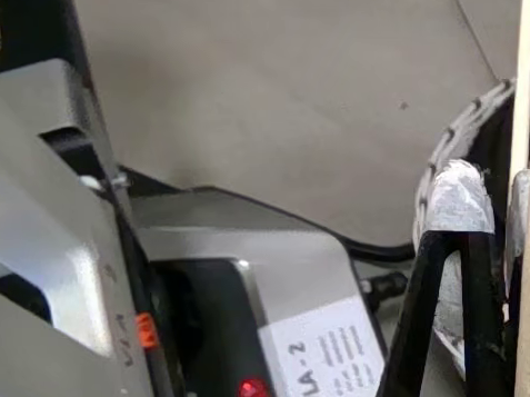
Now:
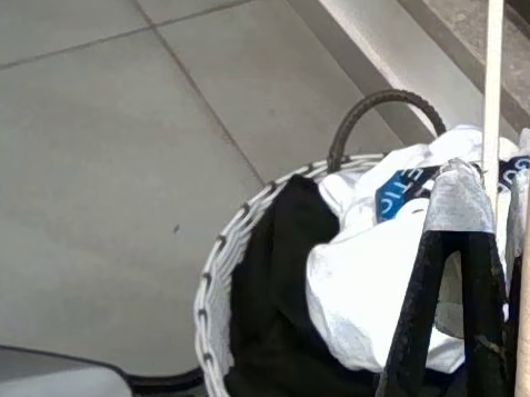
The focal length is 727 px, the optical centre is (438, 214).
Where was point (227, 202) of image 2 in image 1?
[455, 87]
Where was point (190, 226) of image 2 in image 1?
[416, 105]
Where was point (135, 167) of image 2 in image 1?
[373, 40]
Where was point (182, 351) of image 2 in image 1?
[399, 227]
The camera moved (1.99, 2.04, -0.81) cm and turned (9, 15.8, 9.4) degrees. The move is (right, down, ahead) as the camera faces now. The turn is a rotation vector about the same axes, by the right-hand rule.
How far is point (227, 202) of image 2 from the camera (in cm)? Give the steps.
In image 1: (455, 87)
Lens distortion: small
With the camera's turn undone = (455, 87) rotated by (-9, -15.8, -9.4) degrees = (240, 216)
Shift in y = 216 - 202 = 14 px
Pixels from centre = 216 - 214 = 2 px
Depth = (focal length × move down - pixels from centre × move ahead) / shift = (727 × 2.04 - 2 × (-0.81)) / 14 = (1483.08 - (-1.62)) / 14 = 1484.7 / 14 = 106.0 cm
